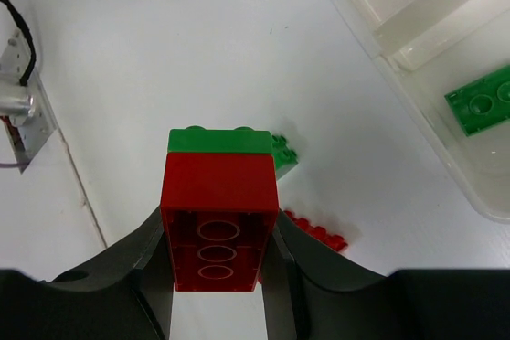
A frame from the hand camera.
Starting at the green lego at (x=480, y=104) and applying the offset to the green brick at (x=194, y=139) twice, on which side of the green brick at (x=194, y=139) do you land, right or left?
left
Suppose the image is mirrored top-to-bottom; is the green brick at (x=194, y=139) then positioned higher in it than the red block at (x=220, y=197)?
no
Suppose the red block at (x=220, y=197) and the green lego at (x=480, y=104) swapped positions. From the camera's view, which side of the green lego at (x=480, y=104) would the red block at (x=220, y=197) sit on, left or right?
right
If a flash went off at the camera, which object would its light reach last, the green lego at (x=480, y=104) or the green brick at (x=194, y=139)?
the green lego
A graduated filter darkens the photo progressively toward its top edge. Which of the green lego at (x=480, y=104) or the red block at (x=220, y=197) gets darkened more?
the green lego
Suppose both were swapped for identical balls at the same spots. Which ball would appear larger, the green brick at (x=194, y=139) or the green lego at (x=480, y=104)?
the green brick
